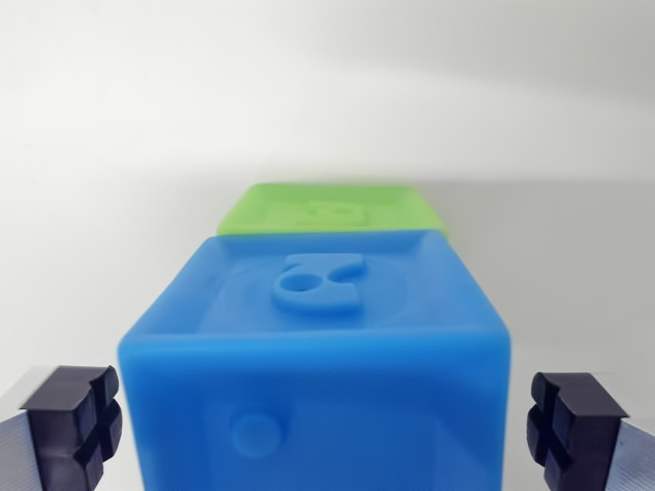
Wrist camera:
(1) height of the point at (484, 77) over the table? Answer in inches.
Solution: 0.0 in
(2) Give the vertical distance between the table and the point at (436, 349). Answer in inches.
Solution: 4.1 in
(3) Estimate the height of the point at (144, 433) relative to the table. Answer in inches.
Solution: 4.2 in
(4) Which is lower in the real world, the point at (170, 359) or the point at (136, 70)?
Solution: the point at (136, 70)
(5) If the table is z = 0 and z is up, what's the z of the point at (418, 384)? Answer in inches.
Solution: 4.1 in
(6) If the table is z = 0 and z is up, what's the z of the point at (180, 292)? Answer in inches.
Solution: 3.4 in
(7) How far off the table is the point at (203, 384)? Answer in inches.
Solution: 4.1 in
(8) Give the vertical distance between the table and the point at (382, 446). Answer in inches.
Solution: 4.1 in
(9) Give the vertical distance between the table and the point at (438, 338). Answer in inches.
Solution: 4.1 in
